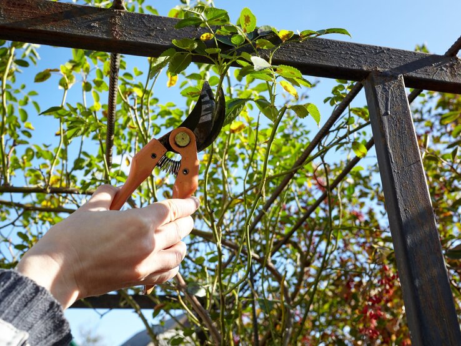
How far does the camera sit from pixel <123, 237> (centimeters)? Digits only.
50.3
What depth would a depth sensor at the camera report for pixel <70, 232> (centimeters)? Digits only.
49.6
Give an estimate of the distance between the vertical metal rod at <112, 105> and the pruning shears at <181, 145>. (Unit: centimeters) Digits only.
24.2
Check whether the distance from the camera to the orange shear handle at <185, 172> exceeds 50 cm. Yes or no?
yes
